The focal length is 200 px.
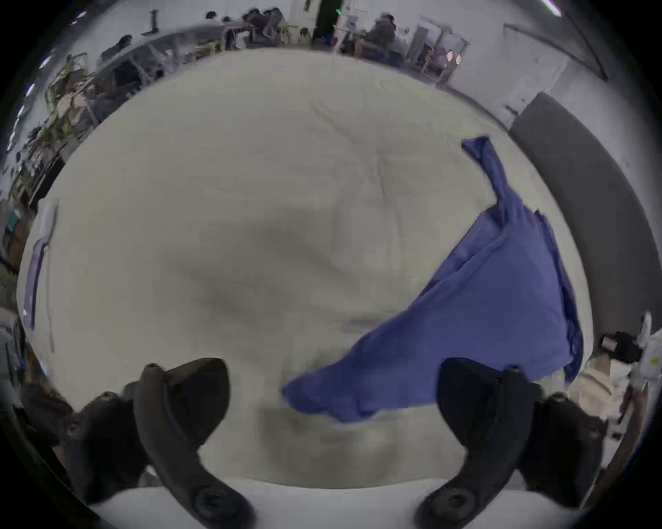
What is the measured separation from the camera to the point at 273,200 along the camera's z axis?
187mm

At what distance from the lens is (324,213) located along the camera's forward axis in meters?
0.192

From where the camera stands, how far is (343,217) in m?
0.191

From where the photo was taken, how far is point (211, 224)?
0.544 feet

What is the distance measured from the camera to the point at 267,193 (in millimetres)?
186

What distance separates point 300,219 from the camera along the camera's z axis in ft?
0.629

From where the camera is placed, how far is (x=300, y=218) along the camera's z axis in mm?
192

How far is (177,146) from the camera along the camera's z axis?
0.191 metres

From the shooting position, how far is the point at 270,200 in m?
0.187
